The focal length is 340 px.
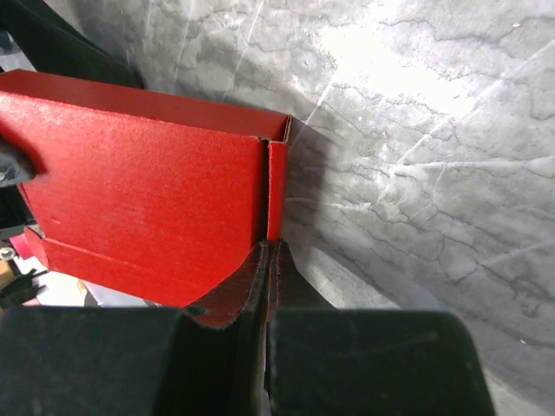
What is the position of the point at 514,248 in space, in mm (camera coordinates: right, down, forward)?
(65, 12, 95)

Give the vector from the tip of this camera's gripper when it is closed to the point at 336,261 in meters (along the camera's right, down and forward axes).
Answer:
(0.029, 0.006, 0.001)

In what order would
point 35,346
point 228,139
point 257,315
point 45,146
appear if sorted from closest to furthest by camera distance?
point 35,346, point 257,315, point 228,139, point 45,146

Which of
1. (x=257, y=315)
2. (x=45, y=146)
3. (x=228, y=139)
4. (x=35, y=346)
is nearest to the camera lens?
(x=35, y=346)

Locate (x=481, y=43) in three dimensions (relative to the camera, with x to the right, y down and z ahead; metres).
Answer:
(0.047, -0.039, 0.080)

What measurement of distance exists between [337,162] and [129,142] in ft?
0.26

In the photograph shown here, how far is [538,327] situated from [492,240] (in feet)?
0.10

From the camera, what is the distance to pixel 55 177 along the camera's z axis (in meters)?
0.15

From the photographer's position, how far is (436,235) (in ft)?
0.36

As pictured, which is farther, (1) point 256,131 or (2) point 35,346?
(1) point 256,131

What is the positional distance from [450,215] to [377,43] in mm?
56

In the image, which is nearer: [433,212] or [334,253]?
[433,212]

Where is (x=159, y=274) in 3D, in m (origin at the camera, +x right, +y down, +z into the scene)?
(-0.062, 0.034, 0.171)

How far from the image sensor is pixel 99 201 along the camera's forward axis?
0.498 feet

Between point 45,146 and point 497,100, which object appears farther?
point 45,146

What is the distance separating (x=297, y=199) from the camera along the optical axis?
0.15m

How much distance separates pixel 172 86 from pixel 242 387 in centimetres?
16.6

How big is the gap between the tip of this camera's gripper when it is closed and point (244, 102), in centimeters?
6.5

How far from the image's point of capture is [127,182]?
0.14 meters

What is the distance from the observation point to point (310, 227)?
15.3 cm

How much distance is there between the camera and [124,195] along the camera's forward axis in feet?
0.48

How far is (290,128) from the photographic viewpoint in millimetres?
136

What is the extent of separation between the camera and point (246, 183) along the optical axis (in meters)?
0.12

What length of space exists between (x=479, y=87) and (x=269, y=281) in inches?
2.99

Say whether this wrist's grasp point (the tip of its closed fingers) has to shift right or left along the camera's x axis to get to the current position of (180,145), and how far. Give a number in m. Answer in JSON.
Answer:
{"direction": "left", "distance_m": 0.032}

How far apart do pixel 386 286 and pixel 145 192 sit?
10.6 cm

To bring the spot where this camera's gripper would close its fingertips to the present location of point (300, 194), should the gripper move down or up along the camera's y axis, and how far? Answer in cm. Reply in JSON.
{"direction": "up", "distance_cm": 2.3}
